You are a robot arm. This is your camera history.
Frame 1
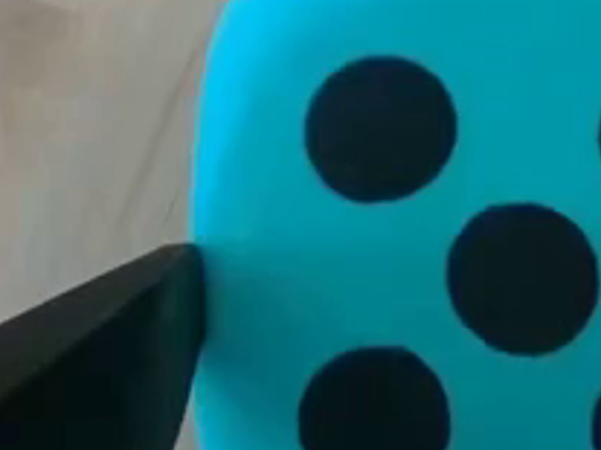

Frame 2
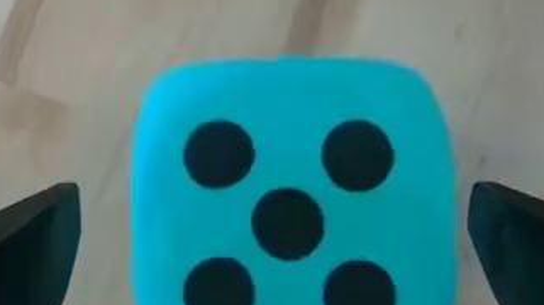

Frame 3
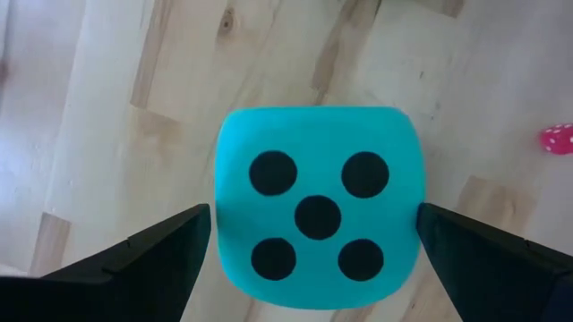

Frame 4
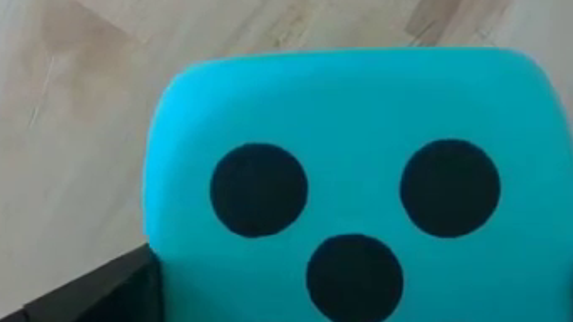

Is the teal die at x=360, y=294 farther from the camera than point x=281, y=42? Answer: No.
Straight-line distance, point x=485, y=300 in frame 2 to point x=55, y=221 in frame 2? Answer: About 17.1cm.
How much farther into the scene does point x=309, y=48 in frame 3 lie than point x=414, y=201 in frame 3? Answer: About 7.1cm.
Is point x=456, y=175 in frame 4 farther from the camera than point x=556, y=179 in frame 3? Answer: No.
